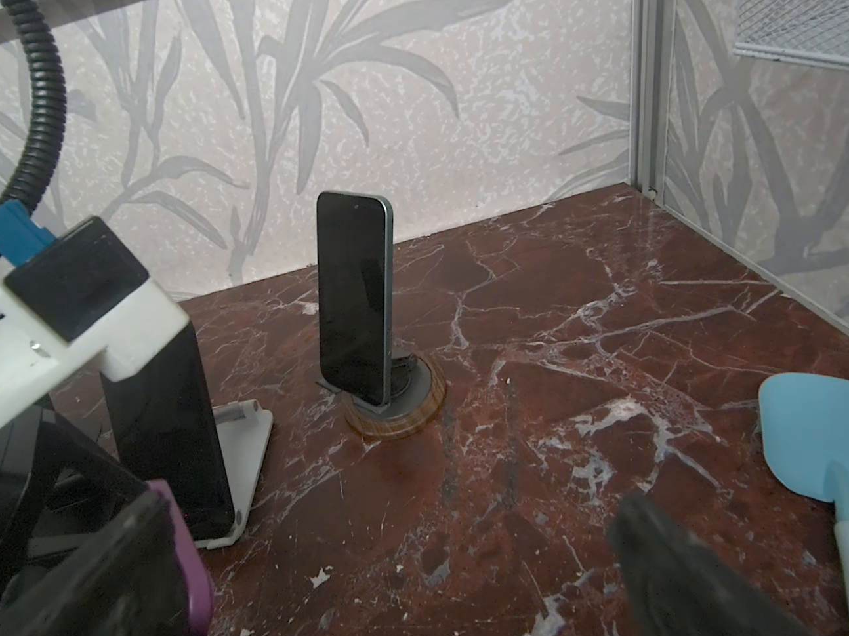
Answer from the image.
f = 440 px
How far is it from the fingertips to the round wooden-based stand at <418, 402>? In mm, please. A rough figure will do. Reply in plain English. The round wooden-based stand at <418, 402> is 279 millimeters away.
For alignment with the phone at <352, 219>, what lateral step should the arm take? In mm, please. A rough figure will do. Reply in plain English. From here, 21 millimeters to the left.
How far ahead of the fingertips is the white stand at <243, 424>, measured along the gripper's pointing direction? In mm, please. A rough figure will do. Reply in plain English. Close to 228 millimeters.
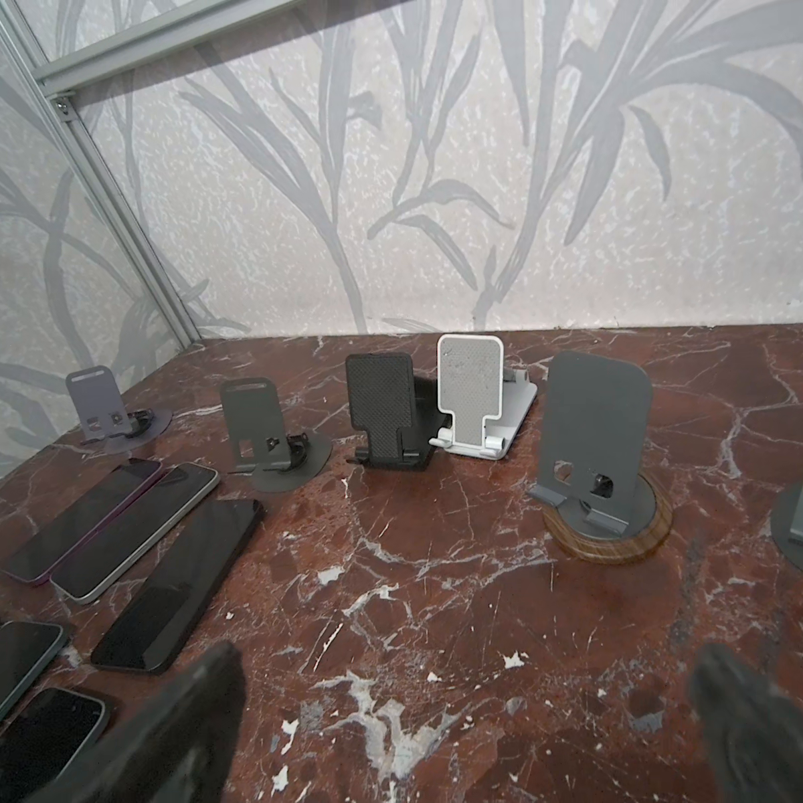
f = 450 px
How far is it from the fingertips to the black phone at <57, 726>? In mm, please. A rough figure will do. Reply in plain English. The black phone at <57, 726> is 365 millimeters away.
